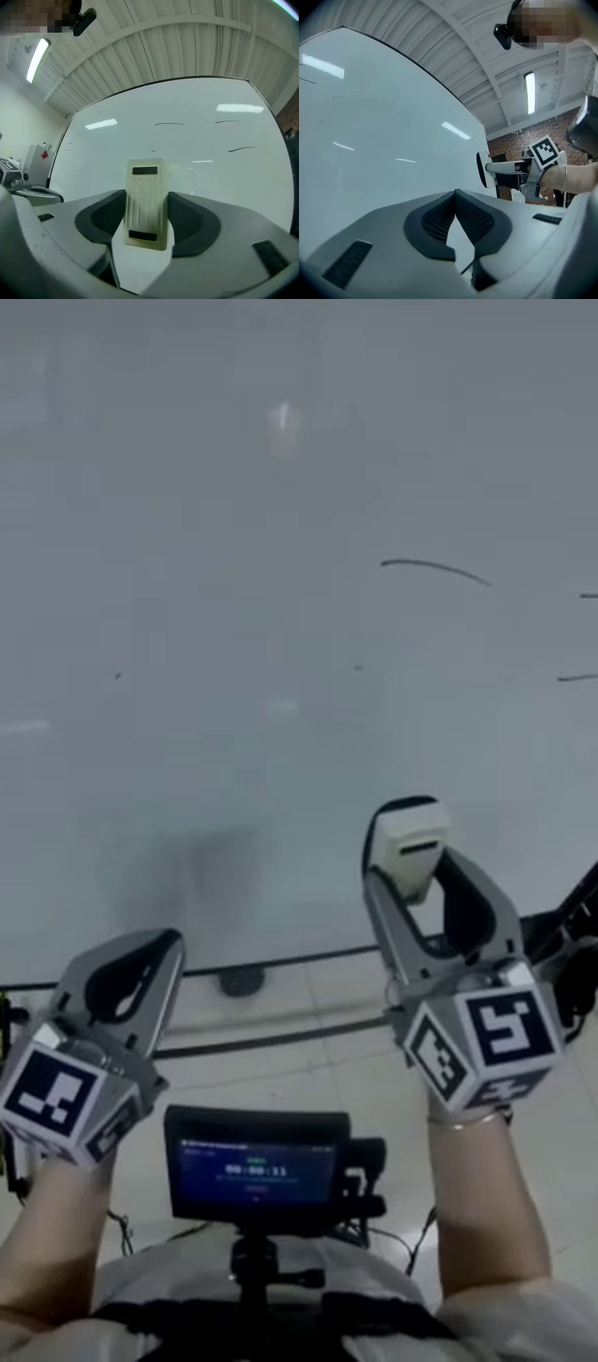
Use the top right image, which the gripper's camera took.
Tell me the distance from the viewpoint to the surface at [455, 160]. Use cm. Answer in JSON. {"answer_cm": 32.3}
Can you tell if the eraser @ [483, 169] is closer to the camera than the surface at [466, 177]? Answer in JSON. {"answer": true}
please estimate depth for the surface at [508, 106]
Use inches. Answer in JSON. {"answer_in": 67.9}
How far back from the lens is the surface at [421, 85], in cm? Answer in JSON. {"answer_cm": 29.5}
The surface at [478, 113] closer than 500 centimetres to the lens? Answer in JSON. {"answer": true}
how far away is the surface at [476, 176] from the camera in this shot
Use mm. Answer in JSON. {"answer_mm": 401}
